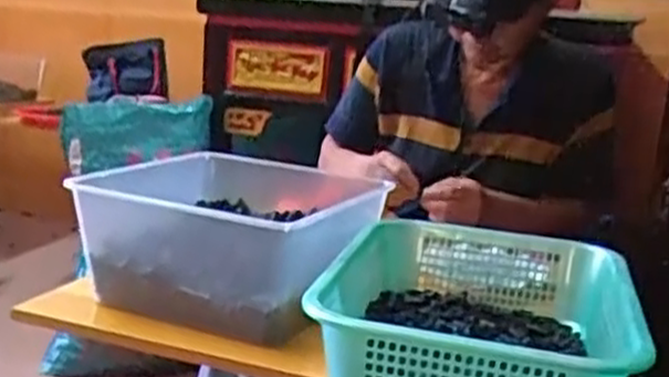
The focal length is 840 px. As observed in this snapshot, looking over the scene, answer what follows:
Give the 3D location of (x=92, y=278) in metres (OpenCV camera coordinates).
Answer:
(-0.285, 0.105, 0.976)

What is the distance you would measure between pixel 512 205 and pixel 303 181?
0.478 m

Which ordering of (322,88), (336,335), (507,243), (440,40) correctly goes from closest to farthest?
(336,335) < (507,243) < (440,40) < (322,88)

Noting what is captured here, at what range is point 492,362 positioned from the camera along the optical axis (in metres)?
0.687

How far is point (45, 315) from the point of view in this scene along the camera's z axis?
90.9 cm

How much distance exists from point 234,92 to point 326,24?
27.8cm

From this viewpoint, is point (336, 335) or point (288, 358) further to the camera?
point (288, 358)

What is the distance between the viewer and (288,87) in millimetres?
1865

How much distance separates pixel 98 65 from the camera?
2676 mm

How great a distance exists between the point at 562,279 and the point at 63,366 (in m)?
1.314

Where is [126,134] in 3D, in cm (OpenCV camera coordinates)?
(-47.1, -12.3, 189.3)

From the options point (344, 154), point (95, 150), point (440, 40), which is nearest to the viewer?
point (440, 40)

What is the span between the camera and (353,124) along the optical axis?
5.025 ft

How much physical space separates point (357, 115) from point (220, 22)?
0.495 m

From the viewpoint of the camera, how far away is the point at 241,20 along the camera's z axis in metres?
1.854

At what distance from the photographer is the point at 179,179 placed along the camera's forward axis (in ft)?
3.727

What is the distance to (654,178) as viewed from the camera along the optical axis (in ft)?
5.180

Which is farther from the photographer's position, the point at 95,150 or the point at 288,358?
the point at 95,150

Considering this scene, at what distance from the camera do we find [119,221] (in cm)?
92.8

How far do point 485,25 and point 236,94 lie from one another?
32.25 inches

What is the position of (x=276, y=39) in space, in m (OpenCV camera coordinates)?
(-0.128, -0.333, 1.874)

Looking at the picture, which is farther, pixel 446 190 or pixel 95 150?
pixel 95 150

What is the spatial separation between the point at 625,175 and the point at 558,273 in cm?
59.9
